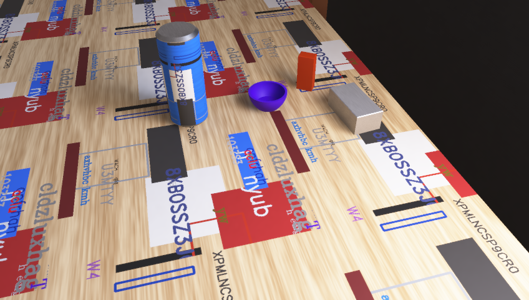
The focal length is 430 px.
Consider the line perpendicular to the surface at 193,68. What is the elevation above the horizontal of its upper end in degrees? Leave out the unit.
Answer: 0
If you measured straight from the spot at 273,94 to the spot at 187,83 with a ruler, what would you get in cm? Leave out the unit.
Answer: 14.8
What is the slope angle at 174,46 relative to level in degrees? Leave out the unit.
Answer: 90
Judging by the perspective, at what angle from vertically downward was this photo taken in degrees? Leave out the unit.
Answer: 49
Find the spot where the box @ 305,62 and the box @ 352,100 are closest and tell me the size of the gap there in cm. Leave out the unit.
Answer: 4.1
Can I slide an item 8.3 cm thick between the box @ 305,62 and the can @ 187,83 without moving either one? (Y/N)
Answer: Y.
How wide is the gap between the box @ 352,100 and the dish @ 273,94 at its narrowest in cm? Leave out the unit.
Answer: 6.0
